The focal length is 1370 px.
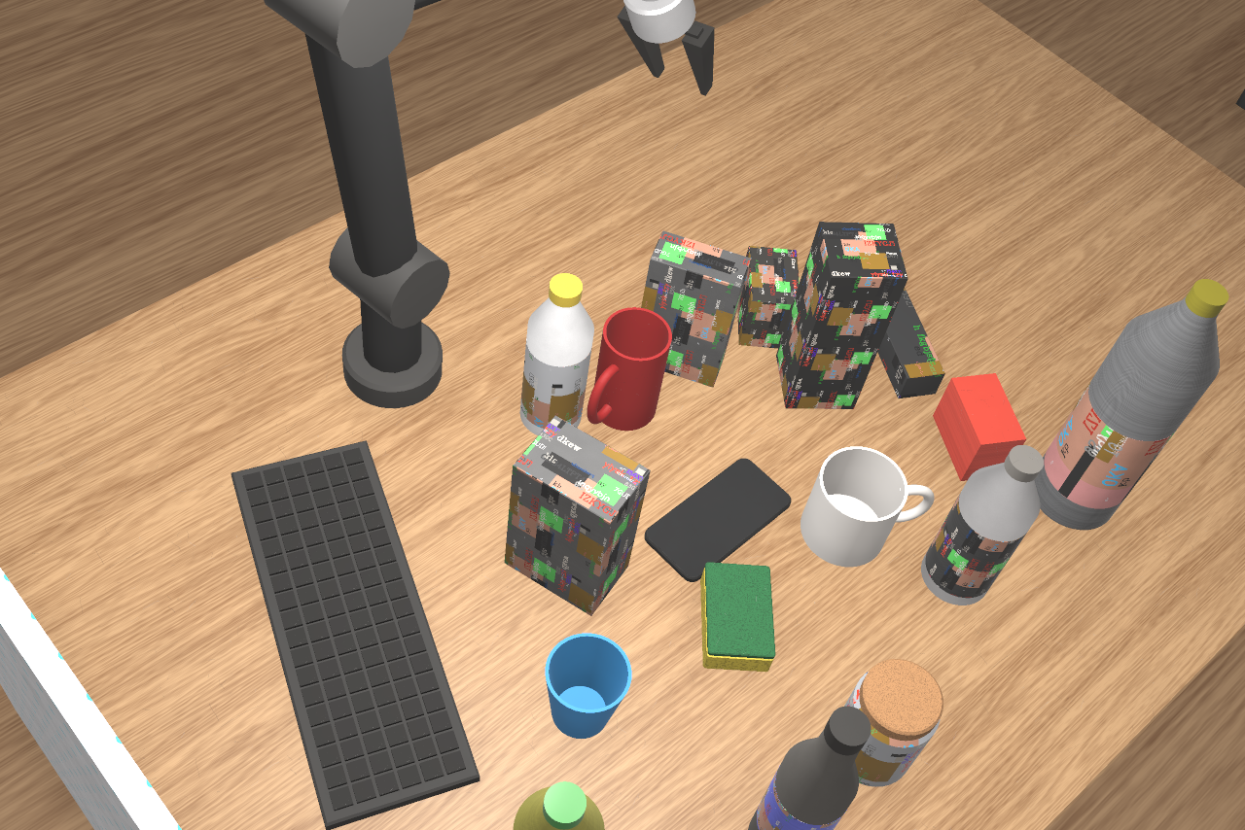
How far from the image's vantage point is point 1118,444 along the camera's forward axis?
1.262m

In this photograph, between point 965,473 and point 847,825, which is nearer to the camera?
point 847,825

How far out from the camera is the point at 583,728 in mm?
1153

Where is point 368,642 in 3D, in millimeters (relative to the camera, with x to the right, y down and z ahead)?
(-222, 199, 1194)

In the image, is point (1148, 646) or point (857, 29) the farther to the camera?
point (857, 29)

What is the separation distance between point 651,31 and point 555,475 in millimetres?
508

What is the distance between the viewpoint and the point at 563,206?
5.119ft

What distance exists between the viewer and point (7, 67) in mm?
2466

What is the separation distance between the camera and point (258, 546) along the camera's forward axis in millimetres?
1242

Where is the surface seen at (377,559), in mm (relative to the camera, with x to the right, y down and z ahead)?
(-222, 131, 1244)

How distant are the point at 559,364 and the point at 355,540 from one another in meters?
0.247

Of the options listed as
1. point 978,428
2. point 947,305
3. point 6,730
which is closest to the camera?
point 978,428

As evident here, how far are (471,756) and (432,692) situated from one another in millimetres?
67

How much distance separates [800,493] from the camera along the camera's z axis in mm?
1361

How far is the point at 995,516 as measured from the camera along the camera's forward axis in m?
1.192

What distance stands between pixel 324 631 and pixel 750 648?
375 millimetres

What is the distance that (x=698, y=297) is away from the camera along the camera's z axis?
133.1cm
